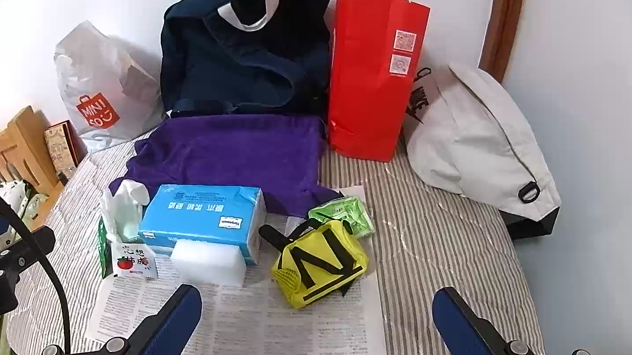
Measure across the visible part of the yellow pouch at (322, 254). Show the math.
Real span ≈ 10.6 cm
Edge pixels: (271, 270), (359, 243)
Span in the image = √((359 - 271)² + (270 - 243)²) = 92 px
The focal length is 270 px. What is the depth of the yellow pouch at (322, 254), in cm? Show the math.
Depth = focal length · real span / span in the image = 270 · 10.6 / 92 = 31.1 cm
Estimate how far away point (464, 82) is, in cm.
35.1
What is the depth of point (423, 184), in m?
0.434
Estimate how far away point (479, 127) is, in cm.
31.5
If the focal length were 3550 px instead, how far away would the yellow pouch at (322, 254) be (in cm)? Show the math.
Depth = focal length · real span / span in the image = 3550 · 10.6 / 92 = 409.0 cm
